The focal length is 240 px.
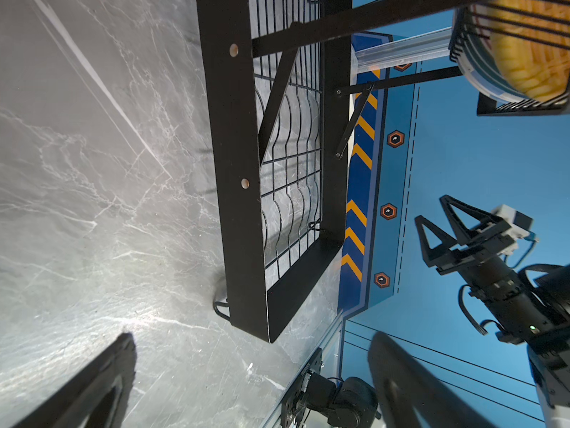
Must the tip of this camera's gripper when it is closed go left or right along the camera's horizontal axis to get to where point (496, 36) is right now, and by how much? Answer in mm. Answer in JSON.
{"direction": "right", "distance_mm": 170}

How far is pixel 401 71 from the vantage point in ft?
2.349

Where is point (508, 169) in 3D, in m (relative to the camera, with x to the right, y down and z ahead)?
(0.518, -0.099, 0.637)

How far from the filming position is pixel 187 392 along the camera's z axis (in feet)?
0.811

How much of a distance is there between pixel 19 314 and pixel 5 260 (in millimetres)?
32

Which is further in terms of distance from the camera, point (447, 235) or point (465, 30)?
point (447, 235)

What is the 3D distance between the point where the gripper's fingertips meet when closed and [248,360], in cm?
30.0

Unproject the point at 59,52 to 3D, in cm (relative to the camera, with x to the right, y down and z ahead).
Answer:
(-13.5, -9.0, 12.5)

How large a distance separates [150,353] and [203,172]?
164 mm

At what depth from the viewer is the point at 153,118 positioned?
7.11 inches

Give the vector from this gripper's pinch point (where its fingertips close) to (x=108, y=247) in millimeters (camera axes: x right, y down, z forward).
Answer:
(-117, -26, 67)

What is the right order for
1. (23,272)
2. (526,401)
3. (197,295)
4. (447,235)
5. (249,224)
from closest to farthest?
1. (23,272)
2. (249,224)
3. (197,295)
4. (447,235)
5. (526,401)

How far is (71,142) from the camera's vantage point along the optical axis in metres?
0.134

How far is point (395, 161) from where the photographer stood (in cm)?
73.8

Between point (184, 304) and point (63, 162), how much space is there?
155 mm

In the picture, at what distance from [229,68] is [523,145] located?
73.1 cm

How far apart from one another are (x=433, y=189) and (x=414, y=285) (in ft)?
0.841

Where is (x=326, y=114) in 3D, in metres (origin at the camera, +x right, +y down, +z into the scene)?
(0.068, -0.162, 0.429)

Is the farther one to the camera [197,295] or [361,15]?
[197,295]

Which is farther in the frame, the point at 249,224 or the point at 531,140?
the point at 531,140

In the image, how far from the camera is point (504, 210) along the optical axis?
44.9cm

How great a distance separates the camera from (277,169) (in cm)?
36.1

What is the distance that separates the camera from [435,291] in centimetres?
72.1

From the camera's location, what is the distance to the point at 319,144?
1.481ft

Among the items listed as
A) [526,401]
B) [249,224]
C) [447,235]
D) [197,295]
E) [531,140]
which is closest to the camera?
[249,224]

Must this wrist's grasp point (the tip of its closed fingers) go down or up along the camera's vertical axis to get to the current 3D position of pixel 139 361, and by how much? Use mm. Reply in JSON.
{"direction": "down", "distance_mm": 70}

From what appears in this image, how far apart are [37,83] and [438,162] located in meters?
0.793
